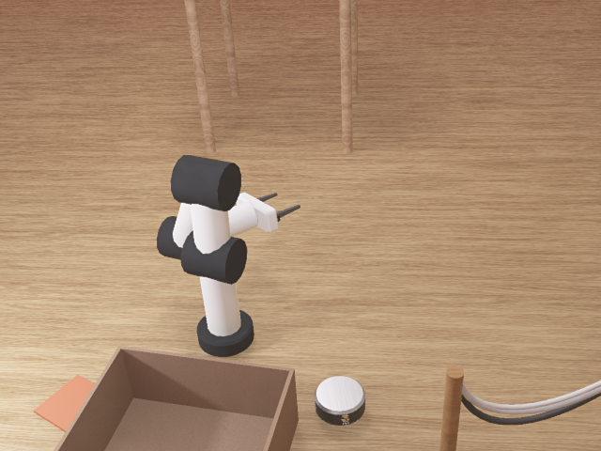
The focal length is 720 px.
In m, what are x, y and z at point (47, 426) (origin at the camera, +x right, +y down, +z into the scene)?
(-0.427, 0.338, 1.221)

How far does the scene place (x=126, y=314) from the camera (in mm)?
1451

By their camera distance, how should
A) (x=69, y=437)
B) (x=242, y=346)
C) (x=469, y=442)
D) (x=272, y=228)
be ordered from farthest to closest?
(x=272, y=228) > (x=242, y=346) > (x=469, y=442) > (x=69, y=437)

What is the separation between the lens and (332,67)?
2.47 meters

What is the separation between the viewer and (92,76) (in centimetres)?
251.5

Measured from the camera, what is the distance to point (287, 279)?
4.975 feet

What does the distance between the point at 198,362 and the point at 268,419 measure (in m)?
0.15

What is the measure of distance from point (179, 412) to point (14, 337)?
1.345 feet

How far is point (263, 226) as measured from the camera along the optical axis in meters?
1.46

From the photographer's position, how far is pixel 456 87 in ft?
7.47

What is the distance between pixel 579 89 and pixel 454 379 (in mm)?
1593

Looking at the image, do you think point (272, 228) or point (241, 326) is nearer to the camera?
point (241, 326)

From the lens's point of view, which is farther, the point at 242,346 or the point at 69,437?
the point at 242,346

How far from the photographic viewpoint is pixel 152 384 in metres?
1.23

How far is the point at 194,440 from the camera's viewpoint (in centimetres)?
117.6

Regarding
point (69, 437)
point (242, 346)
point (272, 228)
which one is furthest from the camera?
point (272, 228)

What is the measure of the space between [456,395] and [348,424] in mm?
311

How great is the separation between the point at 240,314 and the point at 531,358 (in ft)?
1.76

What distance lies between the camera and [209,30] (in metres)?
2.85

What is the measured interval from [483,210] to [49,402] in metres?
1.02

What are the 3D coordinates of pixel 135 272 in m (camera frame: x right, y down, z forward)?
(-0.357, 0.101, 1.566)

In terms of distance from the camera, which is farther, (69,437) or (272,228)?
(272,228)

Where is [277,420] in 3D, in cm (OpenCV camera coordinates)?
(-3.3, 28.3, 105.1)
